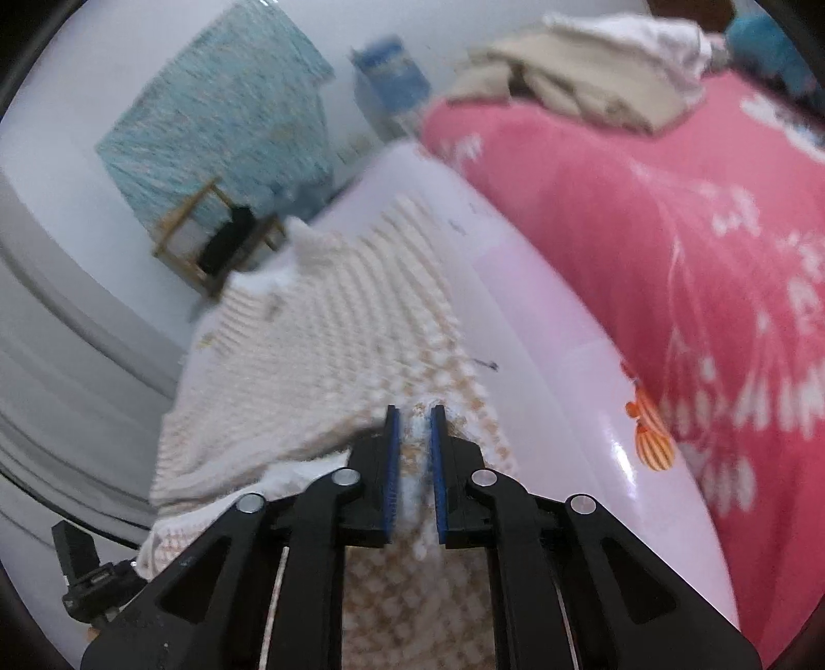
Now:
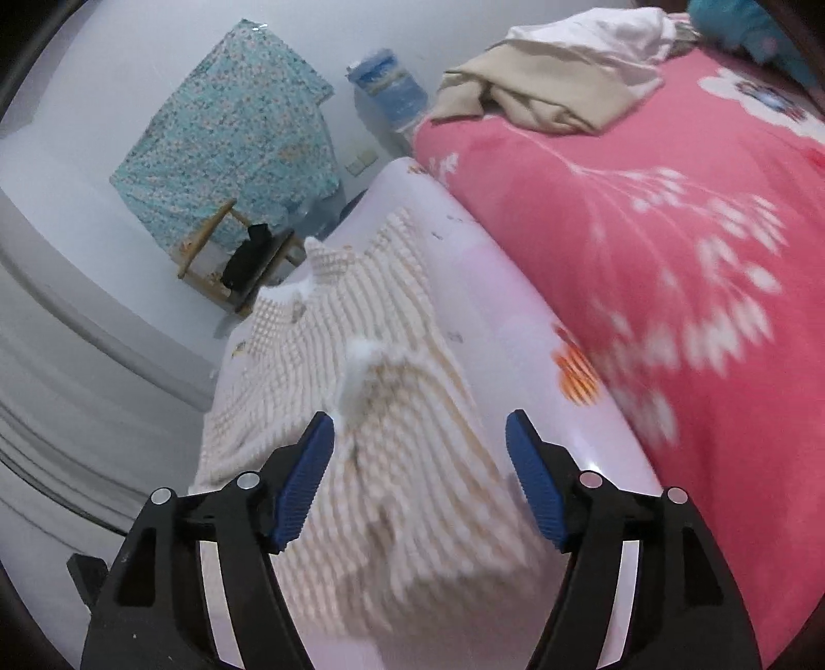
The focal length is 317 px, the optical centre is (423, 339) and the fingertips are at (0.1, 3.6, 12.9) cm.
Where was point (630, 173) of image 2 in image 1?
[700, 187]
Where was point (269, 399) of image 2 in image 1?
[234, 412]
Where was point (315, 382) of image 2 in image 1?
[294, 399]
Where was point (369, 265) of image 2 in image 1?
[368, 257]
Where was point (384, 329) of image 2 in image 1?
[388, 339]
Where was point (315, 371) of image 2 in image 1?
[294, 386]
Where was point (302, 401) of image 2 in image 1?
[275, 422]
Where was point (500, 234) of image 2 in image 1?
[538, 235]
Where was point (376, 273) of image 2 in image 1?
[378, 267]
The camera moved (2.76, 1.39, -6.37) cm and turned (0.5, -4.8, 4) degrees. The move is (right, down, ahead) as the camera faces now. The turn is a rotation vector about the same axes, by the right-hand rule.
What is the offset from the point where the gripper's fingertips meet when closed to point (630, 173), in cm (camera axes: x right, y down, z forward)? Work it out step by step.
In image 1: (700, 187)
Lens distortion: too large to triangulate
Depth ≈ 17.7 cm
Right of the camera ≈ 15.7 cm
Down from the camera ≈ -12.6 cm
Offset = (right, down, depth) - fingertips = (15.7, -12.6, 17.7) - (0.1, 3.6, 12.9) = (15.6, -16.2, 4.8) cm
Would the fingertips close on that exact spot? no
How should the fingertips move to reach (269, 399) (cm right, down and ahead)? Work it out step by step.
In image 1: (234, 412)
Lens distortion: too large to triangulate
Depth ≈ 30.5 cm
Right of the camera ≈ -16.4 cm
Down from the camera ≈ 6.3 cm
Offset = (right, down, depth) - fingertips = (-16.4, 6.3, 30.5) - (0.1, 3.6, 12.9) = (-16.5, 2.7, 17.6) cm
Would the fingertips close on that exact spot? no
